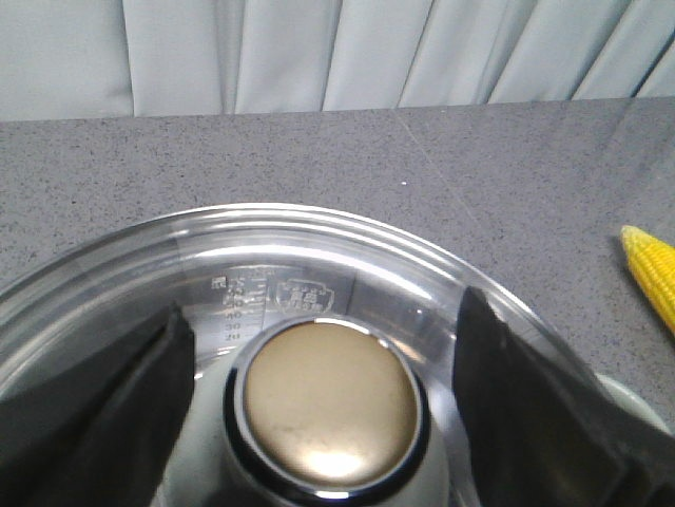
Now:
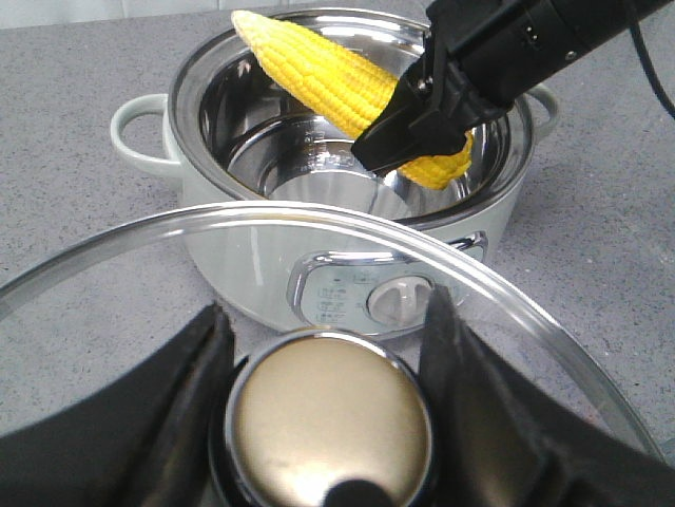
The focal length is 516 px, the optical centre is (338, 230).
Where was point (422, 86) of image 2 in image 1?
out of view
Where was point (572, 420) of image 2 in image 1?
on the gripper
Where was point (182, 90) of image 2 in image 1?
out of view
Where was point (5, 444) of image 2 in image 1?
on the gripper
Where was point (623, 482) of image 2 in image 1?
on the gripper
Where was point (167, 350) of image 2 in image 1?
on the gripper
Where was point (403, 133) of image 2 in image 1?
out of view
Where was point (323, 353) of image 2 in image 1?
moved
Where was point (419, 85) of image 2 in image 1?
out of view
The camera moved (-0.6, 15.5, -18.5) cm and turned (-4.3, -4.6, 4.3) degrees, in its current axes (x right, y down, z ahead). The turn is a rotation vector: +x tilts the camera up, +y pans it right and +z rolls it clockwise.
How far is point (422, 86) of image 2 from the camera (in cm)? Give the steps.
Same point in image 1: out of view, so can't triangulate
Estimated depth ≈ 27.7 cm
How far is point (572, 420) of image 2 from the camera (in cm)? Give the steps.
Same point in image 1: it moves with the camera, so can't triangulate
Estimated depth ≈ 7.7 cm
